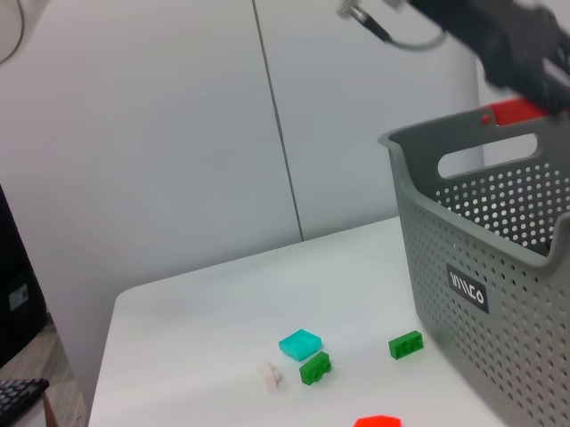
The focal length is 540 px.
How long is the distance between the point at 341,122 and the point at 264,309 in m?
0.33

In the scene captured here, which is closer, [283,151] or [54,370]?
[283,151]

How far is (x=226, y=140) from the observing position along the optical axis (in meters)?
0.81

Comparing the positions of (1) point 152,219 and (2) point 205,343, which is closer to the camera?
(2) point 205,343

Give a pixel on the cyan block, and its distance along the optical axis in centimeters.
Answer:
(300,343), 55.3 centimeters

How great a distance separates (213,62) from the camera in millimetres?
772

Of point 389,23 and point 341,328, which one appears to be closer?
point 341,328

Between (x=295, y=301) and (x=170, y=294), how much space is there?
20.1 cm

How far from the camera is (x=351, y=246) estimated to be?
0.79 m

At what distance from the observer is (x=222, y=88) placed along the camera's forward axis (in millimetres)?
785

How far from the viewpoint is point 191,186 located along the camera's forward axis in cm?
82.1

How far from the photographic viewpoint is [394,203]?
0.88 m

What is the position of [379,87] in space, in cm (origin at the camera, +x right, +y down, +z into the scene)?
(13.6, -19.6, 82.4)

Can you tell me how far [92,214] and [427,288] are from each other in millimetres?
531

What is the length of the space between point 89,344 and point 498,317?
697 mm

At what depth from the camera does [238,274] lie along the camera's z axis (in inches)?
30.79

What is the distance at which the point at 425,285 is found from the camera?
1.643 feet

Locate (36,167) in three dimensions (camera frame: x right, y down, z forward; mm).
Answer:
(-361, -69, 776)
